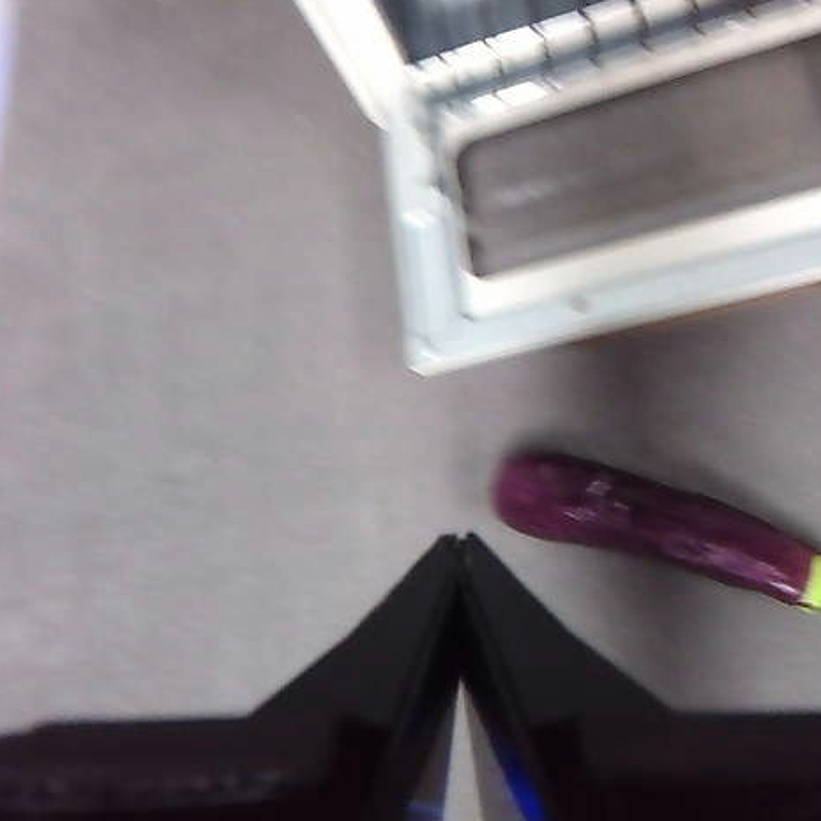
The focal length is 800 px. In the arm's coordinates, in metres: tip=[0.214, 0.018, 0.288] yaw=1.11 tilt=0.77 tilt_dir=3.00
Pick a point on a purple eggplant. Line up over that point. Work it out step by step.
Purple eggplant: pixel (657, 525)
Going straight down, the gripper lands at: (636, 664)
Gap right in the image ≈ 0.018 m
Gap up in the image ≈ 0.056 m
Image right, in the arm's axes = (cos(yaw), sin(yaw)) = (cos(1.11), sin(1.11)) = (0.445, 0.896)
Image up, in the arm's axes = (-sin(yaw), cos(yaw)) = (-0.896, 0.445)
Move = gap right * image right + gap up * image up = 0.018 * (0.445, 0.896) + 0.056 * (-0.896, 0.445) = (-0.042, 0.041) m
Target = tip + move = (0.214, 0.018) + (-0.042, 0.041) = (0.172, 0.059) m
Distance to move = sqrt((-0.042)^2 + 0.041^2) = 0.059 m
Lined up before moving (within 0.02 m)? 0.059 >= 0.02, so no
